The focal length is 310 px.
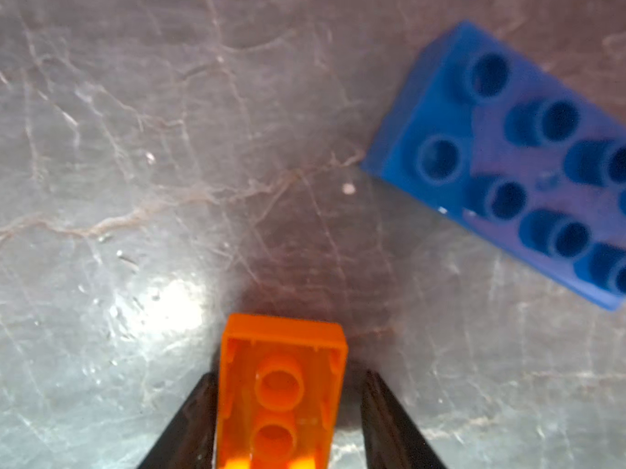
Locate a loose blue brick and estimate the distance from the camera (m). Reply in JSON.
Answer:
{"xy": [534, 163], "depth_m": 0.066}

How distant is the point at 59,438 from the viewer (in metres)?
0.099

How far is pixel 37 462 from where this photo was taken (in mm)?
101

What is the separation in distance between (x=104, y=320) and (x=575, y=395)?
14.8 centimetres

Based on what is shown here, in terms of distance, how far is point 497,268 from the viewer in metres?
0.094

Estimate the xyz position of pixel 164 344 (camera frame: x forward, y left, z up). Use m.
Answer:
(0.093, 0.045, -0.031)

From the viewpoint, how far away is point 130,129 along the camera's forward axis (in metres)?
0.076

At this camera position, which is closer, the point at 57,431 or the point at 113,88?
the point at 113,88

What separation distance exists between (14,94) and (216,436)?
0.100m

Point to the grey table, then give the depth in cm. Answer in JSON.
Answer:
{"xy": [43, 139], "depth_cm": 7.4}

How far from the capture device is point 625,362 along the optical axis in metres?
0.106

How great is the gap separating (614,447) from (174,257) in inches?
6.02

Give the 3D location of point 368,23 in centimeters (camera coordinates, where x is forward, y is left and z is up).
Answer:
(7.4, -1.3, 4.8)

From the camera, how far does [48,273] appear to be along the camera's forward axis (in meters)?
0.084

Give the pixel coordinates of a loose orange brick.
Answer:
(279, 386)

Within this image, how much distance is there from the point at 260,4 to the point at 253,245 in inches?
2.24

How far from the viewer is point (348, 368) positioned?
0.325 ft

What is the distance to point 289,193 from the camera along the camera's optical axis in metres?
0.083

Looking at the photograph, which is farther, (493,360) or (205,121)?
(493,360)
